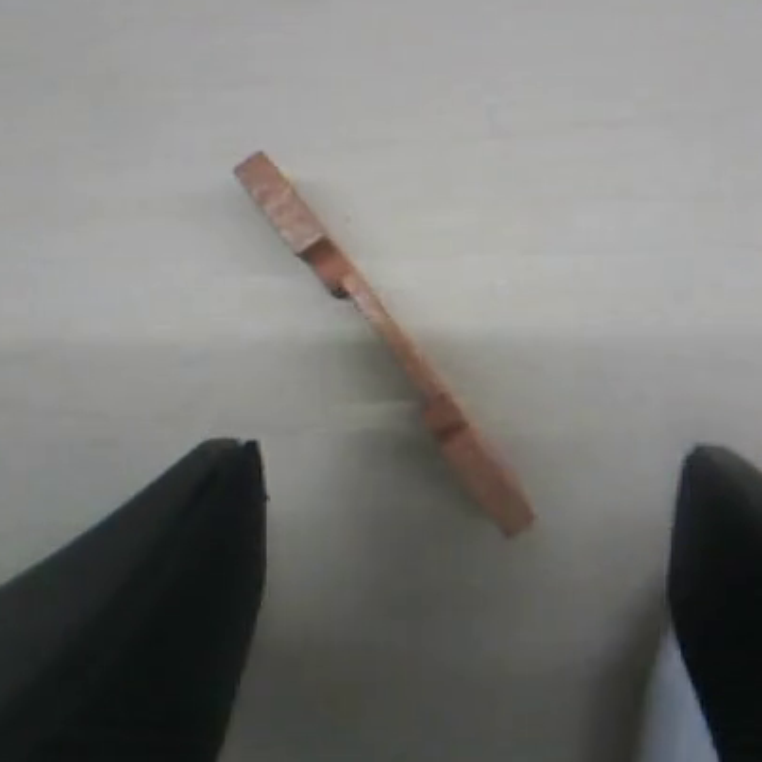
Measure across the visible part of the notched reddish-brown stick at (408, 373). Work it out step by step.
True size ≈ 7.3 cm
Opposite edges: (248, 158), (523, 528)
Apparent size = √((523 - 248)² + (528 - 158)²) = 461 px
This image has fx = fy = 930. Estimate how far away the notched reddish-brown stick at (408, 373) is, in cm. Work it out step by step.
Depth = focal length × true size / apparent size = 930 × 7.3 / 461 = 14.7 cm
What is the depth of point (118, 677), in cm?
7.4
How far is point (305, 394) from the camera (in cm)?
17.1
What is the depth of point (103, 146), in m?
0.175
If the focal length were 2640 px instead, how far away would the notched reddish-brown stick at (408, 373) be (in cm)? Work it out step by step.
Depth = focal length × true size / apparent size = 2640 × 7.3 / 461 = 41.8 cm
